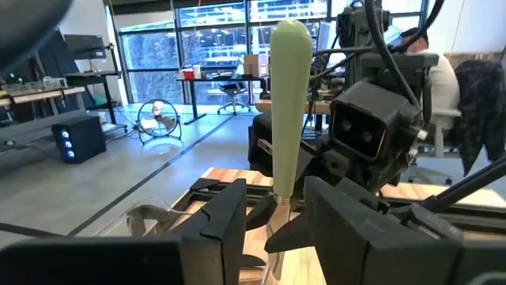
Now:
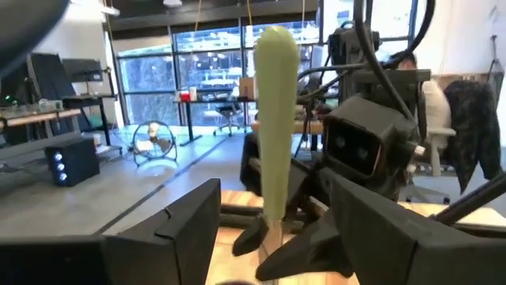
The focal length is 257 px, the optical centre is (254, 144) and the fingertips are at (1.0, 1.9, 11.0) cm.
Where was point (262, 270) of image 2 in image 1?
[269, 244]
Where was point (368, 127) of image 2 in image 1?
[373, 112]
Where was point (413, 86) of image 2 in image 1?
[420, 72]
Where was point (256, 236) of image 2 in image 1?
[264, 213]
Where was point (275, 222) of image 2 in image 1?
[284, 200]
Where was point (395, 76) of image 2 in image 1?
[402, 61]
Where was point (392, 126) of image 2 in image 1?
[397, 111]
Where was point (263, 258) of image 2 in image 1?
[270, 233]
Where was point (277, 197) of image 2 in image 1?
[287, 179]
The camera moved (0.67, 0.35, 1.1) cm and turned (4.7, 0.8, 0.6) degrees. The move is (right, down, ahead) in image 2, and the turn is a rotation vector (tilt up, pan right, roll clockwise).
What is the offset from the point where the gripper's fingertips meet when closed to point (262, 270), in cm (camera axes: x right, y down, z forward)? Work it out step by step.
Match in image 1: (269, 244)
Lens distortion: small
Without the rotation = (269, 244) rotated by (-4.7, -0.8, -0.6) degrees = (267, 269)
Parallax in x = 267 - 262 = 5 px, too small to triangulate
Depth ≈ 15.2 cm
Right of the camera = (x - centre x) × depth / focal length = (262 - 254) × 15.2 / 257 = 0.5 cm
Down from the camera = (y - centre y) × depth / focal length = (270 - 144) × 15.2 / 257 = 7.5 cm
Offset = (right, down, depth) - fingertips = (0.5, 7.5, 15.2) - (1.0, 1.9, 11.0) = (-0.5, 5.6, 4.2) cm
Would the fingertips close on that exact spot? no
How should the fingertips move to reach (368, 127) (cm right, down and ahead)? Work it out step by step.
Match in image 1: (373, 112)
Lens distortion: small
Without the rotation = (373, 112) rotated by (-4.7, -0.8, -0.6) degrees = (368, 132)
Parallax in y = 132 - 127 = 5 px, too small to triangulate
Depth ≈ 17.7 cm
Right of the camera = (x - centre x) × depth / focal length = (368 - 254) × 17.7 / 257 = 7.9 cm
Down from the camera = (y - centre y) × depth / focal length = (127 - 144) × 17.7 / 257 = -1.2 cm
Offset = (right, down, depth) - fingertips = (7.9, -1.2, 17.7) - (1.0, 1.9, 11.0) = (6.9, -3.1, 6.7) cm
Would the fingertips close on that exact spot? no
